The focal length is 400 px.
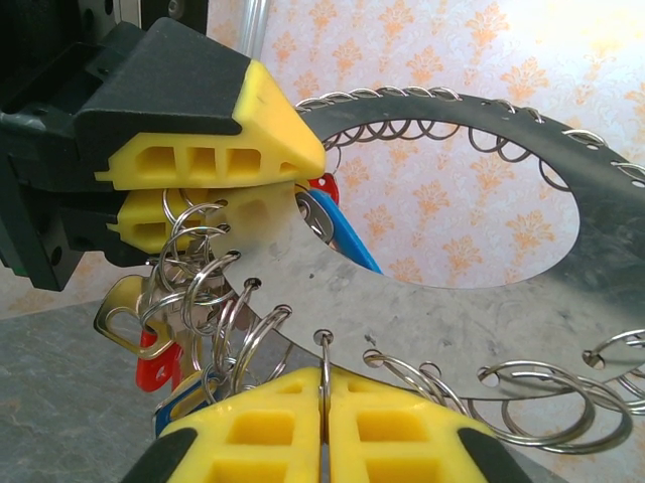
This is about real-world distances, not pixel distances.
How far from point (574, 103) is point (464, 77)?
146mm

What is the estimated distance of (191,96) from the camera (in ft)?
0.340

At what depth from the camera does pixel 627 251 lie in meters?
0.111

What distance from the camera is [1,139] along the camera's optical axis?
9.0 cm

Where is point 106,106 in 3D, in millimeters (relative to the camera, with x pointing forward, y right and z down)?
(92, -52, -31)

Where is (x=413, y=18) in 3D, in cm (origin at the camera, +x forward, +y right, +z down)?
(58.8, 13.1, -33.1)

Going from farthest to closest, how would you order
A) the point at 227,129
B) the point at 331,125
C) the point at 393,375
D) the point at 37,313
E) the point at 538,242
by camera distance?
the point at 37,313 → the point at 538,242 → the point at 331,125 → the point at 227,129 → the point at 393,375

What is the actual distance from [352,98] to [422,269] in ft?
1.554

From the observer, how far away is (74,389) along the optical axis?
0.444 metres

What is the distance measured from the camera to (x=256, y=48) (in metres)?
0.753

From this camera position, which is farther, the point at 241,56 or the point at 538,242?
the point at 538,242

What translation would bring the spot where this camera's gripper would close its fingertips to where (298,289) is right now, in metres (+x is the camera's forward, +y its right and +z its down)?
(0.003, -0.007, -0.023)

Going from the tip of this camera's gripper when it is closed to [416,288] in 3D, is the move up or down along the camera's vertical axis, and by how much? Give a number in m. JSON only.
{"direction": "up", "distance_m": 0.023}

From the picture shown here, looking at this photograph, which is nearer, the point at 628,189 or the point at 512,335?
the point at 512,335

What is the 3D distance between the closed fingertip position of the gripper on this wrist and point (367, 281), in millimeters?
27

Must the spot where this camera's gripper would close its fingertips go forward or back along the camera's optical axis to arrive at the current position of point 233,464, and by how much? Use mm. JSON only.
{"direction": "back", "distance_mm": 35}

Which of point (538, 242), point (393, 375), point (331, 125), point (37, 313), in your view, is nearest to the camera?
point (393, 375)

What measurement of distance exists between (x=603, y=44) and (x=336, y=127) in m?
0.480

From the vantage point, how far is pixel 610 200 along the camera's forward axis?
0.127 metres

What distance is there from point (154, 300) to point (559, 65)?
0.557 meters

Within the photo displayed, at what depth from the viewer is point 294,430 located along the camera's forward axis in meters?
0.065

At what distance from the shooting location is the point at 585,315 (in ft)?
0.314

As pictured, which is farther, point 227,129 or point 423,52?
point 423,52

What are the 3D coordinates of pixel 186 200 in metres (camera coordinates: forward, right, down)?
(0.116, -0.041, -0.011)

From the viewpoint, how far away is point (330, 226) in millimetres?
122

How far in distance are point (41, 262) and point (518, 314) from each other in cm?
13.5

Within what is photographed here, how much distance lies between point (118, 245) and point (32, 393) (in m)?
0.434
